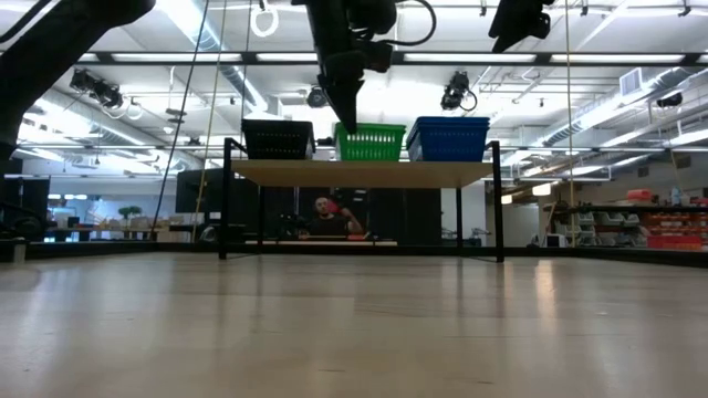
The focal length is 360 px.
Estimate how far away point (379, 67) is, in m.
0.562
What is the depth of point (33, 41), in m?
0.399
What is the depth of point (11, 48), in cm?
39.1
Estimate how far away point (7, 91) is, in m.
0.386
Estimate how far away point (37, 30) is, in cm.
40.1
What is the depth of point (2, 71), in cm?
38.7
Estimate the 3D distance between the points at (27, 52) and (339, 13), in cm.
37.4
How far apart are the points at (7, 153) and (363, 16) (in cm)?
48.7
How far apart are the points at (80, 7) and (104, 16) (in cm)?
2.4
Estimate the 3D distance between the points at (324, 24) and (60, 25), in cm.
31.5
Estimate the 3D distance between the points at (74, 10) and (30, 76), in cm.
9.1
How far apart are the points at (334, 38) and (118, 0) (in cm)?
26.8
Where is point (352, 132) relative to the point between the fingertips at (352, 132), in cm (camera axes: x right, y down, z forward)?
0.0, 0.1, -0.6
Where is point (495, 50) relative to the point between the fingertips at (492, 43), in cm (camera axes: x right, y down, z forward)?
0.9, 0.3, 1.6
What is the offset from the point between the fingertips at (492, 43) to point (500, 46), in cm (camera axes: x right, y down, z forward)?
1.6, -0.1, 1.3
